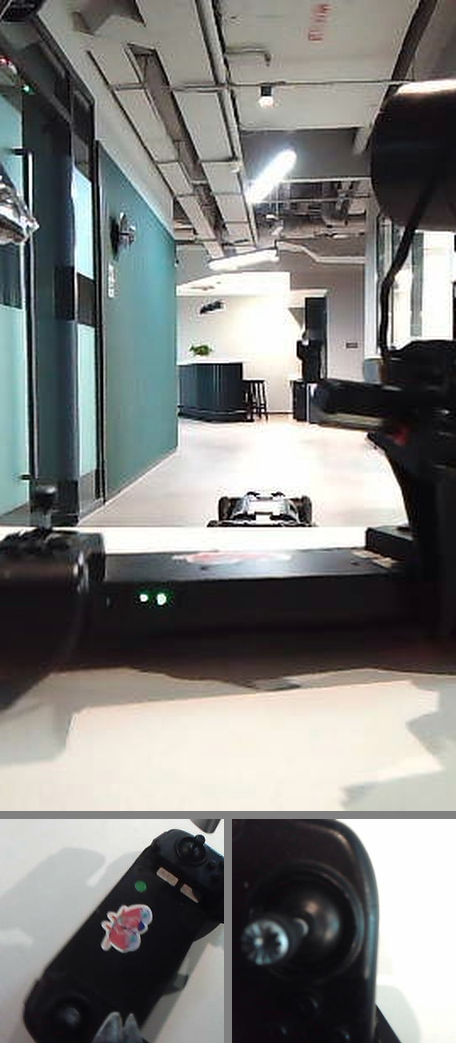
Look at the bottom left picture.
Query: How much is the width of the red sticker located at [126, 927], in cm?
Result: 4
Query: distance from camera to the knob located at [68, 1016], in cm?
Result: 22
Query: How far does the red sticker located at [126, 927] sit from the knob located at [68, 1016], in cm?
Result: 8
